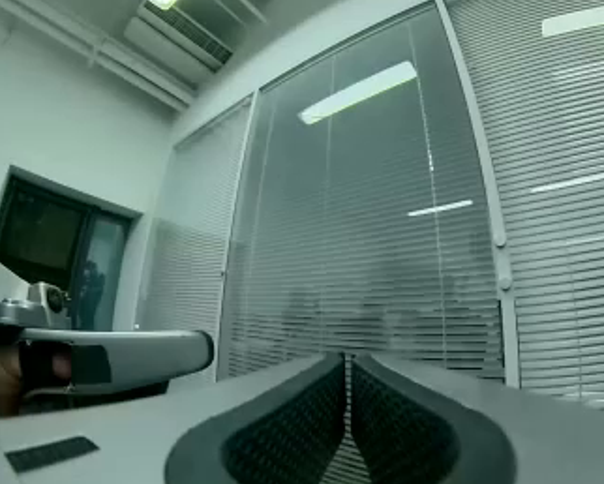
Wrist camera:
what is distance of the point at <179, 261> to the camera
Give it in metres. 1.71
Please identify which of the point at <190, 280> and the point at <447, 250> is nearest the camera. point at <447, 250>
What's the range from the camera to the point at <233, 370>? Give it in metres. 1.18
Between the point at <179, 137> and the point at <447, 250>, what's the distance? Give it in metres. 2.39
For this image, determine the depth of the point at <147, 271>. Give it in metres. 2.03
